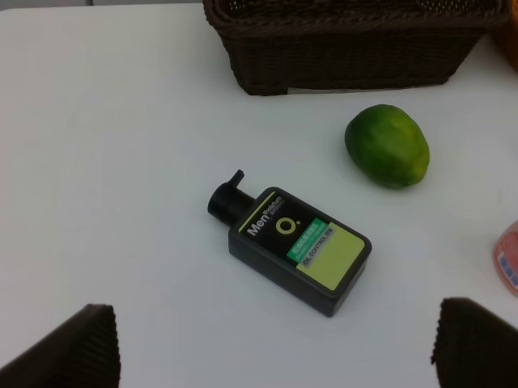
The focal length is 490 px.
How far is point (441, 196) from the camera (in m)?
0.47
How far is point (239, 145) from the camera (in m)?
0.51
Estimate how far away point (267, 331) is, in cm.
39.3
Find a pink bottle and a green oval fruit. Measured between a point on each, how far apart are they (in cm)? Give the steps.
Pink bottle: pixel (506, 246), depth ≈ 41.3 cm
Green oval fruit: pixel (385, 141), depth ≈ 44.4 cm
Offset in the image plane ≈ 12.9 cm
Depth offset = 44.4 − 41.3 = 3.1 cm
Straight-line distance = √(offset in the image plane² + depth offset²) = √(12.9² + 3.1²) = 13.3 cm
